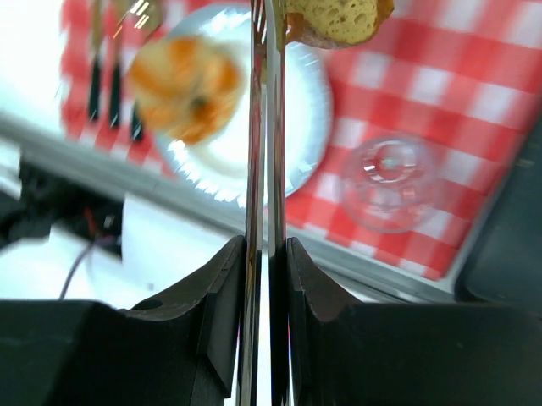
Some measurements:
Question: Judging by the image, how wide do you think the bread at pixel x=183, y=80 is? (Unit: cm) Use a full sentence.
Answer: The estimated width of the bread at pixel x=183, y=80 is 11.1 centimetres.

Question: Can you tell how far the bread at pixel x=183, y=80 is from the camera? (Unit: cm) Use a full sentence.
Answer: The range from the camera to the bread at pixel x=183, y=80 is 31.7 centimetres.

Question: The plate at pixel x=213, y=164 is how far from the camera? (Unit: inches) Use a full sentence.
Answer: The plate at pixel x=213, y=164 is at a depth of 15.4 inches.

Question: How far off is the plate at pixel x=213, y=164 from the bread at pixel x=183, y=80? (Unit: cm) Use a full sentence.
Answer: The 3D distance between the bread at pixel x=183, y=80 and the plate at pixel x=213, y=164 comes to 10.5 centimetres.

